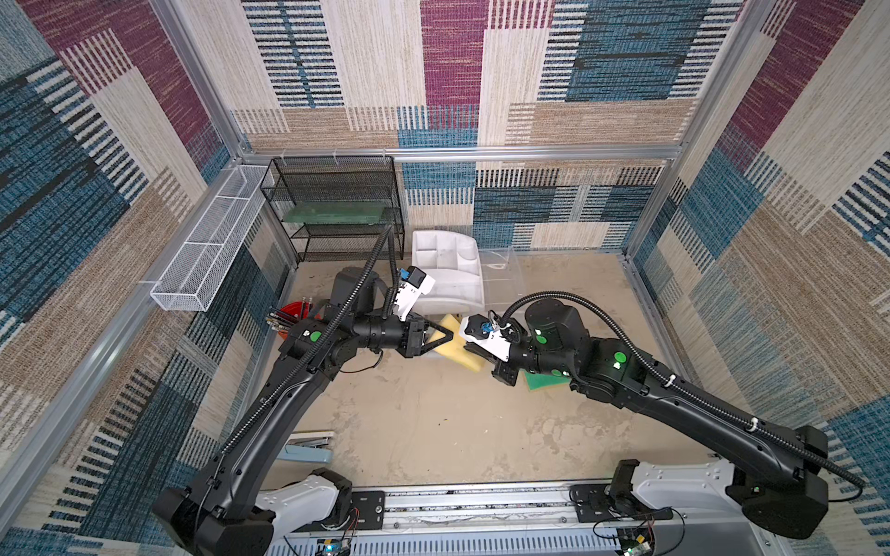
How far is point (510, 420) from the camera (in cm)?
87.1
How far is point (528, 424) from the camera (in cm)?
86.4
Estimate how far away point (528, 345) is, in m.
0.55
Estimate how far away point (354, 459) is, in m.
0.82
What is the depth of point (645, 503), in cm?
62.5
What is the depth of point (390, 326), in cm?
57.5
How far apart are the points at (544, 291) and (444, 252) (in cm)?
50.3
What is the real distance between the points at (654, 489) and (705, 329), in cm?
51.3
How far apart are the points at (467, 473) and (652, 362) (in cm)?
51.5
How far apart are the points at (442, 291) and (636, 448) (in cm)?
59.4
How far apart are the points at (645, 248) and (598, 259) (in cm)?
15.1
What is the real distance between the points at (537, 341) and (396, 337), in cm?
22.8
